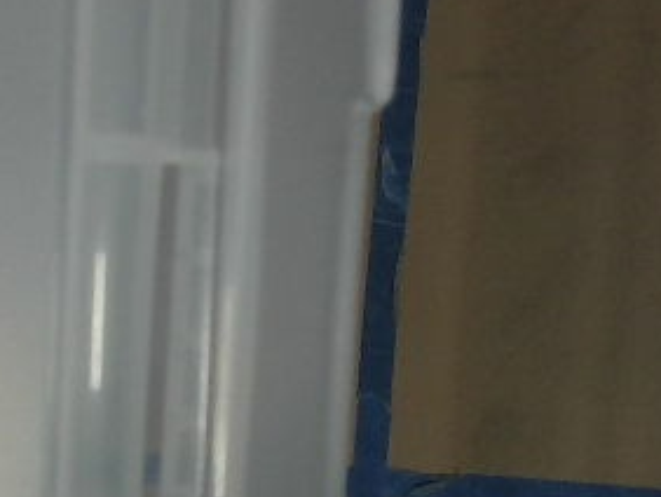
Prompt: Find any box and give the pixel. It may not be in the frame, in which case answer "null".
Response: x=282, y=48

Prompt: How far is pixel x=657, y=446 from where the picture was taken? Write numbers in words.
Response: Three hundred seventeen millimetres

Prompt: Along the viewing direction, how far away is pixel x=507, y=458? Write numbers in words.
Response: Three hundred seventeen millimetres

